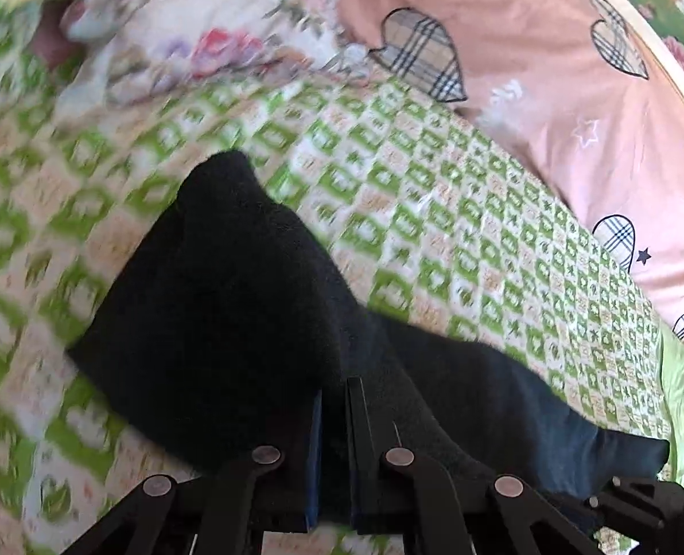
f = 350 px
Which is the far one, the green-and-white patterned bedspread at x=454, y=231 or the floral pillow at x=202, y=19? The green-and-white patterned bedspread, it's more distant.
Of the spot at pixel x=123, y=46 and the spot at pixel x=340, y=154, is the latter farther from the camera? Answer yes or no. Yes
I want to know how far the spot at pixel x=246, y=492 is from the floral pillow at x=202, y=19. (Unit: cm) Looks like 37.2 cm.
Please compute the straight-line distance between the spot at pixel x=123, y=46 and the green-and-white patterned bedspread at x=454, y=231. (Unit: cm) About 38.9 cm.
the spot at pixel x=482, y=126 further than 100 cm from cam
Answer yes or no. No
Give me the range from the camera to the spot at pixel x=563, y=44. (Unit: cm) Maybe 39.6 cm.
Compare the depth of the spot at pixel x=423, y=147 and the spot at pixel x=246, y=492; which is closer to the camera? Looks like the spot at pixel x=246, y=492.
